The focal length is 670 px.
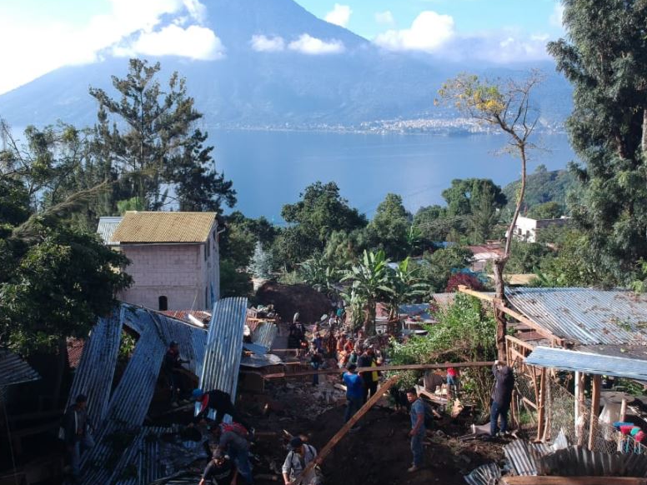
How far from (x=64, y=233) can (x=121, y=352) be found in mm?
3263

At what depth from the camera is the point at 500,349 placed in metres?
11.1

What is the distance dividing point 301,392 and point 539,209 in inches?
2493

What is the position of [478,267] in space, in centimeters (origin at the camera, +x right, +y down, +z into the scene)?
(976, 161, 4199)

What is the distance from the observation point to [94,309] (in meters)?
10.1

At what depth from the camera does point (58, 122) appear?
136 ft

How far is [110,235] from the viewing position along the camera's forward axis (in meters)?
26.9

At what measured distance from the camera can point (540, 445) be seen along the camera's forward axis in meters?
8.75

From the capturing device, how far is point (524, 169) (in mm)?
13303

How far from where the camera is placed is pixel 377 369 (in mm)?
9594

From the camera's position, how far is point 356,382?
33.1 feet

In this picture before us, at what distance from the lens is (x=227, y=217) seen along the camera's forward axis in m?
47.2

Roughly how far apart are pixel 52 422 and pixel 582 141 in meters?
15.3

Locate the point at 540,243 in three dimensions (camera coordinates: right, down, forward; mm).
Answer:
(13162, 79, 40275)

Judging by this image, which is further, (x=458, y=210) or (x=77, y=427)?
(x=458, y=210)

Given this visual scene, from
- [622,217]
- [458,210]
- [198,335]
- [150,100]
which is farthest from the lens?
[458,210]

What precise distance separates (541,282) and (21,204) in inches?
617

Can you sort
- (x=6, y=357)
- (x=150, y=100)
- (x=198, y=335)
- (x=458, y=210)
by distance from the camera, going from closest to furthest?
1. (x=6, y=357)
2. (x=198, y=335)
3. (x=150, y=100)
4. (x=458, y=210)

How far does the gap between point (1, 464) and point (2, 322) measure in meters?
2.00

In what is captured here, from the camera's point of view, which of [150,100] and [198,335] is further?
[150,100]

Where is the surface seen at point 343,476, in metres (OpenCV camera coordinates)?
(0.28, 3.28, 9.35)

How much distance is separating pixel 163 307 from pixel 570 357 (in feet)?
60.1
